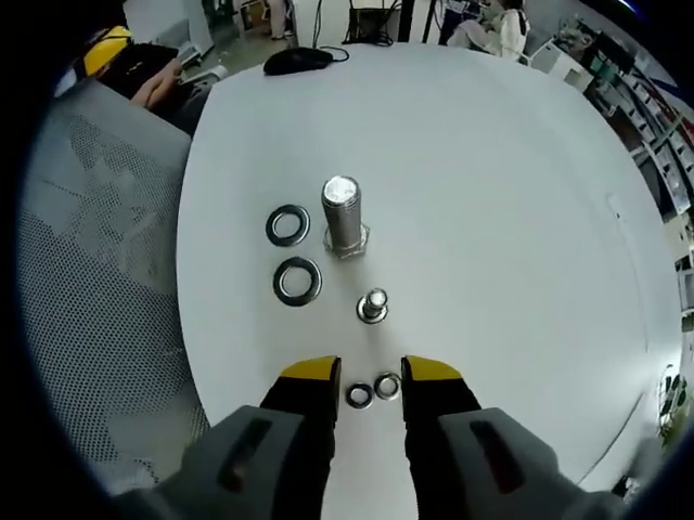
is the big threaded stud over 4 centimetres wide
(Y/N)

N.

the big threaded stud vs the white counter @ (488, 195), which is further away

The white counter.

